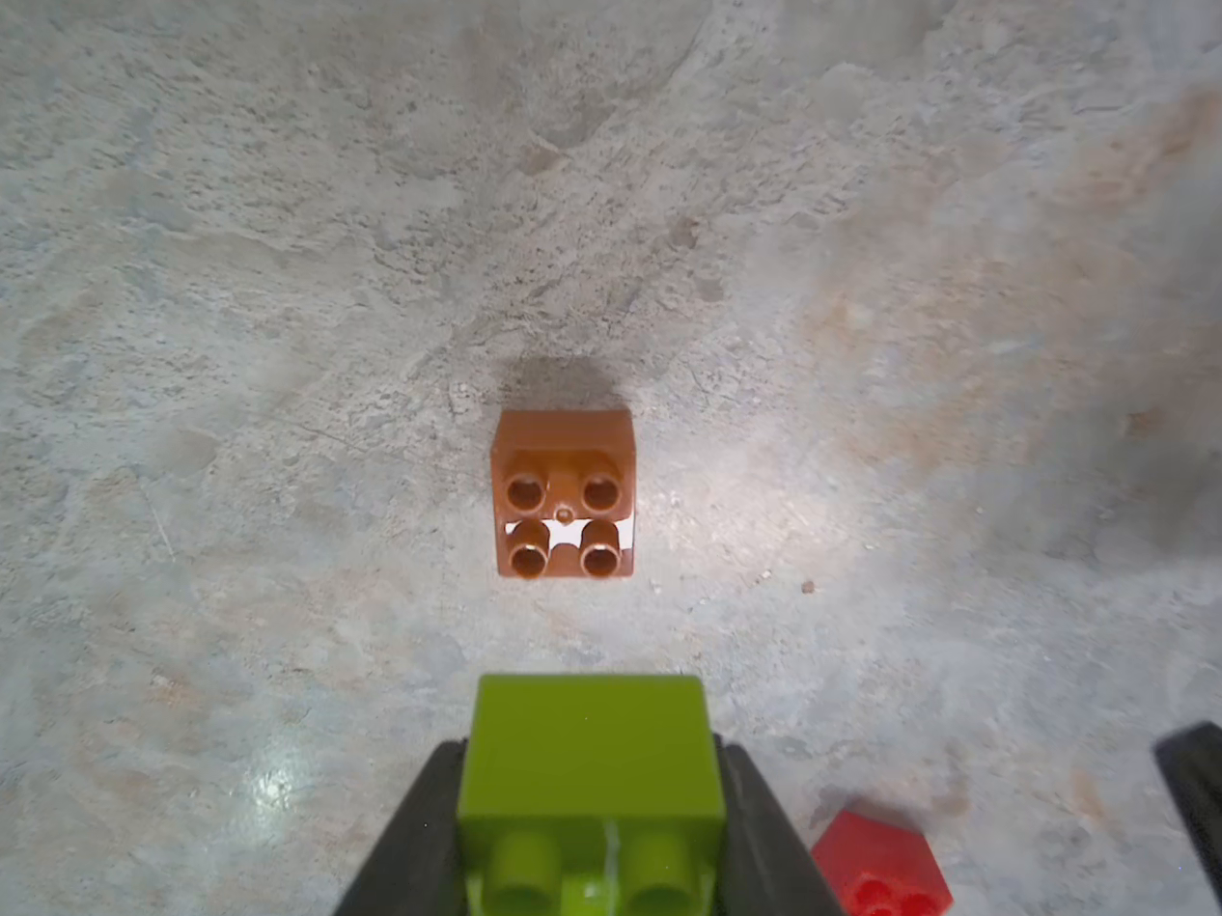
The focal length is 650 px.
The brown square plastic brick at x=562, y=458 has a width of 3.0cm.
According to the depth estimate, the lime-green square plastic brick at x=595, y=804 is 7.9cm from the camera.
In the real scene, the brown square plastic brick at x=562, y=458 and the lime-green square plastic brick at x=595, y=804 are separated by 6.8cm, point to point.
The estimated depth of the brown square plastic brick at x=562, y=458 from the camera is 13.8cm.
